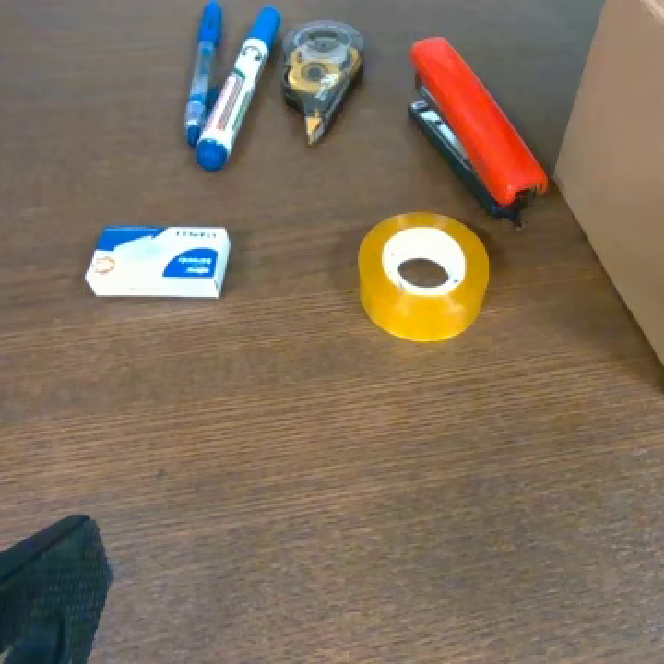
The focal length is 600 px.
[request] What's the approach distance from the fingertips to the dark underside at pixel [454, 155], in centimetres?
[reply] approximately 23.4 centimetres
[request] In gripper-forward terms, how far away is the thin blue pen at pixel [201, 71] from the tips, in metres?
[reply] approximately 0.290 metres
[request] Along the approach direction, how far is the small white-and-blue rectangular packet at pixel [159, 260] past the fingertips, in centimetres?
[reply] approximately 16.0 centimetres
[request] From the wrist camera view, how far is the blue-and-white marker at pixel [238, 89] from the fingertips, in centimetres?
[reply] approximately 28.4 centimetres
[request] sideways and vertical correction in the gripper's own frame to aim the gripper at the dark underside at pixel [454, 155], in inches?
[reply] right 1.0 inches, up 0.8 inches
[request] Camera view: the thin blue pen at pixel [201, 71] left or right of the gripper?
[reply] left
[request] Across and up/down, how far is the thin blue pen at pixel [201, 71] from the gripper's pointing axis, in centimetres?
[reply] left 11.3 centimetres, up 5.8 centimetres
